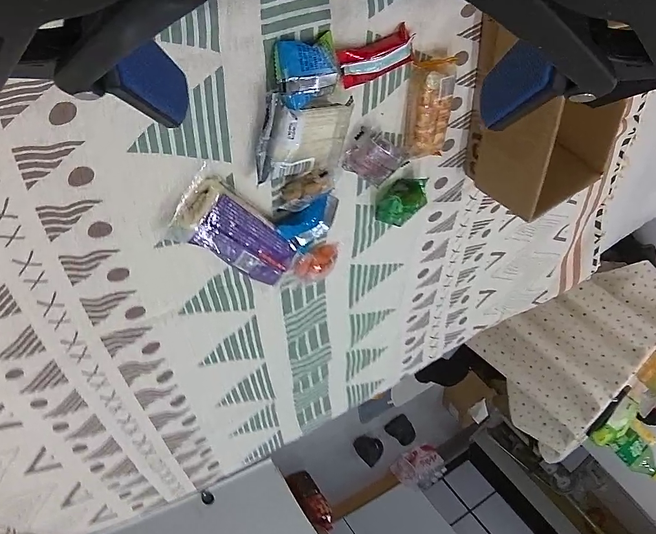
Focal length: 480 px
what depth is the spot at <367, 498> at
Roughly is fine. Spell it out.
Two hundred sixty centimetres.
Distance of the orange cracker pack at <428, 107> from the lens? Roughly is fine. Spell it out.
Thirty-eight centimetres.
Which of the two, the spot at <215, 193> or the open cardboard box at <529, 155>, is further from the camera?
The open cardboard box at <529, 155>.
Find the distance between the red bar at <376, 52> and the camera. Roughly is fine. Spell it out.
Thirty-two centimetres.
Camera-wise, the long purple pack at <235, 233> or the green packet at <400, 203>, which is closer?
The long purple pack.
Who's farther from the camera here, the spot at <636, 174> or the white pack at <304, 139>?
The spot at <636, 174>.
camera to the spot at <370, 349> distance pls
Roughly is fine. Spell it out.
Sixty-four centimetres.
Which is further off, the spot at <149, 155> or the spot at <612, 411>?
The spot at <612, 411>.
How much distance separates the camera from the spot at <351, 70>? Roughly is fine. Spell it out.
Thirty-three centimetres.
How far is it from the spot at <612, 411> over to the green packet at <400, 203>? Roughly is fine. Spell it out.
Eighty-six centimetres.
